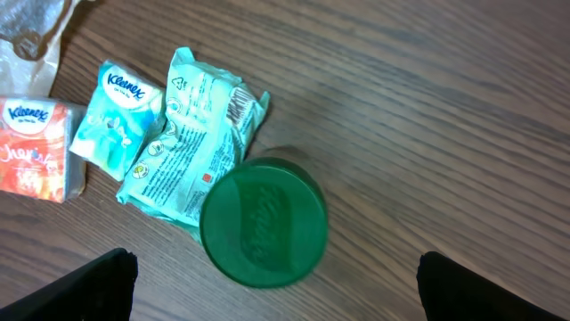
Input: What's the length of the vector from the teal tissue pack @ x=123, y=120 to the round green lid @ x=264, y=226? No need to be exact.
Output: 133 mm
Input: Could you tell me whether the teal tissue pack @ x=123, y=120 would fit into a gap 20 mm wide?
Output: no
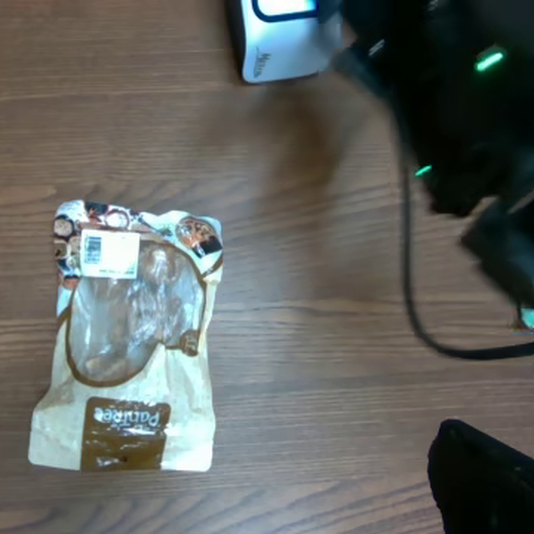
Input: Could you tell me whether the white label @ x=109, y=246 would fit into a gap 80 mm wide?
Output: yes
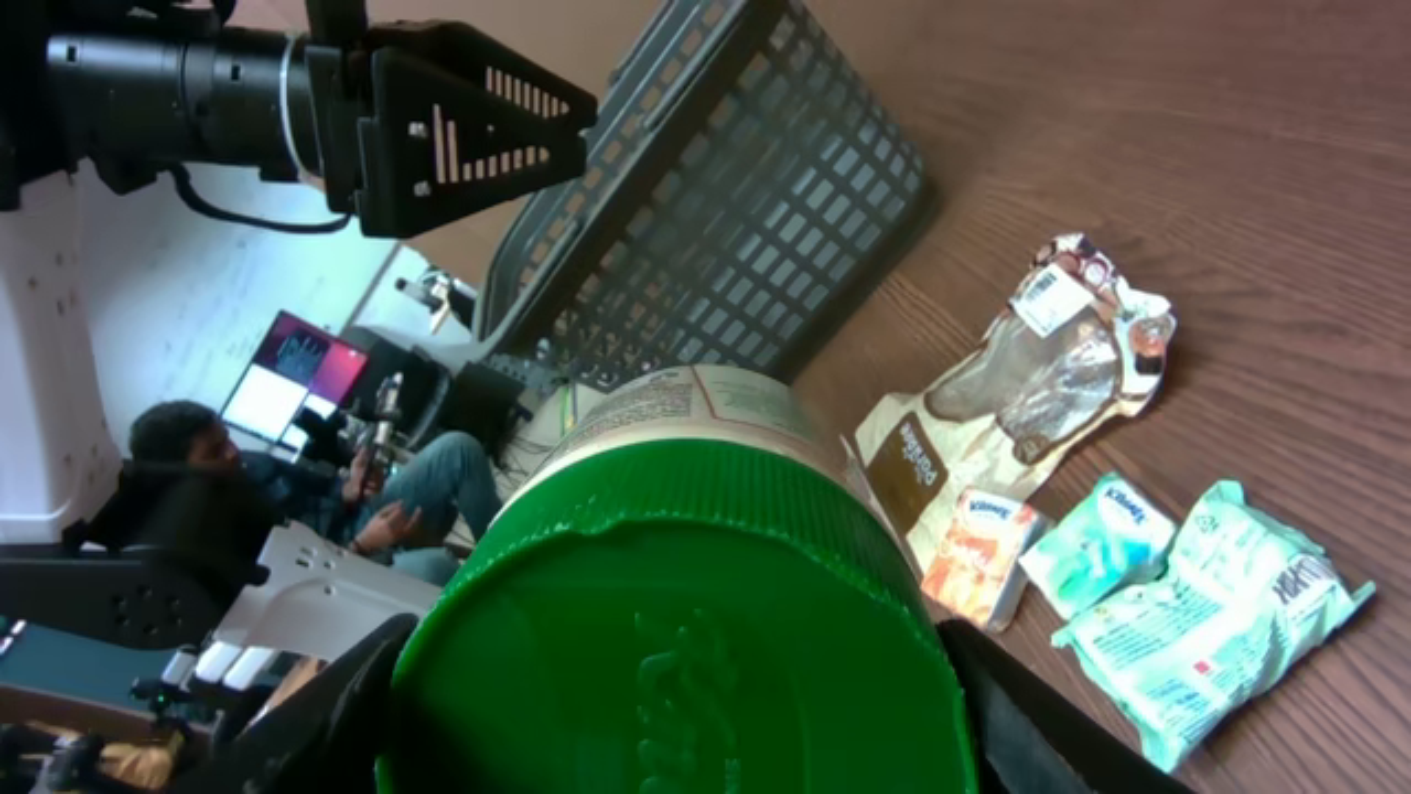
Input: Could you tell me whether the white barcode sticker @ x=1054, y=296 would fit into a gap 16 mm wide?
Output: no
